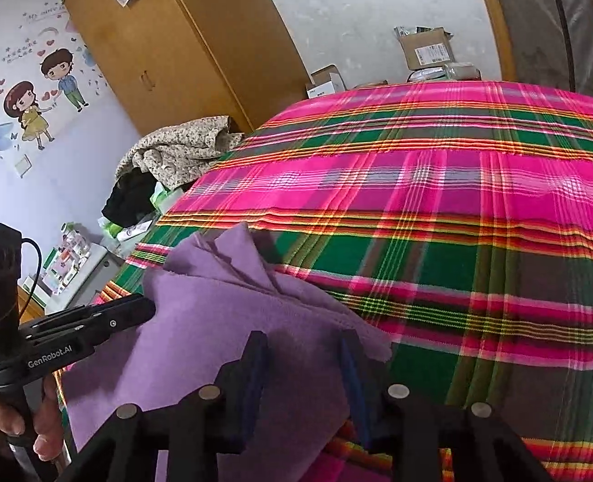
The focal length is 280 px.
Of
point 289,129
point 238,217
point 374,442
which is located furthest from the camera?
point 289,129

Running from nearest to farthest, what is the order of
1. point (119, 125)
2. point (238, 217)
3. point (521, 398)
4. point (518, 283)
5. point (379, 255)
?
1. point (521, 398)
2. point (518, 283)
3. point (379, 255)
4. point (238, 217)
5. point (119, 125)

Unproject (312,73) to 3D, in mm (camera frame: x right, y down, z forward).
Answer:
(80, -889, 1293)

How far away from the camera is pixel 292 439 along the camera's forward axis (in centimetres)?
9.8

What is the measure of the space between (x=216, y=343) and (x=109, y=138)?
1647mm

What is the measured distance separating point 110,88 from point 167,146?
0.901m

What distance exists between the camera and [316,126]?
431 millimetres

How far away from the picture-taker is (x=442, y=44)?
78.4 centimetres

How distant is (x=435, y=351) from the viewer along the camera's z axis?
122 mm

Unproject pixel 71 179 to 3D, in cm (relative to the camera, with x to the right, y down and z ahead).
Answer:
(-119.0, -35.7, 110.7)

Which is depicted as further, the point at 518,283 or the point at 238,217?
the point at 238,217

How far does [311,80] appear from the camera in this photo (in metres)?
1.310

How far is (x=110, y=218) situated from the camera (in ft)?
2.932

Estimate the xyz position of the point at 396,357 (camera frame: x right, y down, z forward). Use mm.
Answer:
(52, 60, 130)

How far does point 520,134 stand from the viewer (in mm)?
221

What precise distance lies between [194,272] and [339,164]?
19.2 cm

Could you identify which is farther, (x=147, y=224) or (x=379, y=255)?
(x=147, y=224)

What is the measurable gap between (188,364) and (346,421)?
8.7 cm

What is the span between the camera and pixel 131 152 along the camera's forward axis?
34.71 inches

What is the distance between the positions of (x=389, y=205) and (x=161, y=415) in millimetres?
209

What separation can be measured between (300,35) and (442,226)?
1423 mm

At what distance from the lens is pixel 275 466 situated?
0.091 meters

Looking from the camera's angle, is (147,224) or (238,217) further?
(147,224)
